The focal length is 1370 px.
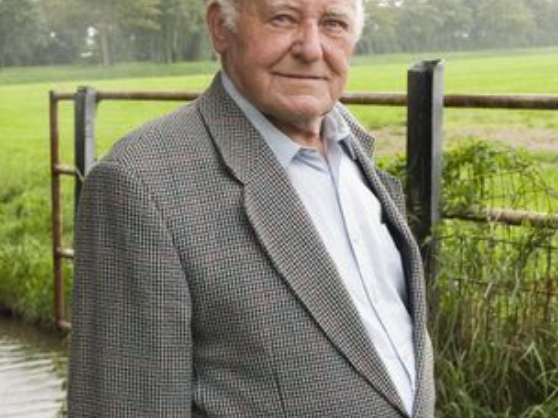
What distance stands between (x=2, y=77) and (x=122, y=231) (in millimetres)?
48887

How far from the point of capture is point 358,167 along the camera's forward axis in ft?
7.42

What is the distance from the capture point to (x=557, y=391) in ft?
15.2

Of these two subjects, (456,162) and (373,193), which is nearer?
(373,193)

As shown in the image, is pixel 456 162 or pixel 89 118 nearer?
pixel 456 162

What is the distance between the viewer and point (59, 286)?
9.45 meters

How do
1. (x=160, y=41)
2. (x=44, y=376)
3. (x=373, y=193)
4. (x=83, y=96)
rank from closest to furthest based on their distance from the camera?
(x=373, y=193)
(x=83, y=96)
(x=44, y=376)
(x=160, y=41)

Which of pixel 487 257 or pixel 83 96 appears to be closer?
pixel 487 257

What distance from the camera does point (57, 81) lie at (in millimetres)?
45341

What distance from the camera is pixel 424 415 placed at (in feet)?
6.93

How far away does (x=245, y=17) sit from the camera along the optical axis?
203 centimetres

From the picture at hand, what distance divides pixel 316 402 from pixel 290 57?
50cm

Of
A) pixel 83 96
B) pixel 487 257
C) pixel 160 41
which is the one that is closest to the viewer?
pixel 487 257

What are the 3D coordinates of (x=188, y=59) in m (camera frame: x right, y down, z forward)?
(-2.59, -4.29, 39.81)

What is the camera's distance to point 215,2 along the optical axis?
2066 mm

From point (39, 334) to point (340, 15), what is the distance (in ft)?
33.5

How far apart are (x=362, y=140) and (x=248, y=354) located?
22.7 inches

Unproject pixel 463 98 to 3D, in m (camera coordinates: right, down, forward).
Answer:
(0.74, -0.45, 5.47)

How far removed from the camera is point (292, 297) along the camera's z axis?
1906 mm

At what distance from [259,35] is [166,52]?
40.2m

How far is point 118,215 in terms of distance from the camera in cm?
185

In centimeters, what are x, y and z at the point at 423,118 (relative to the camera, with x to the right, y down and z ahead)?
(56, -36, 536)

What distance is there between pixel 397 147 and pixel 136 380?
19.0 m
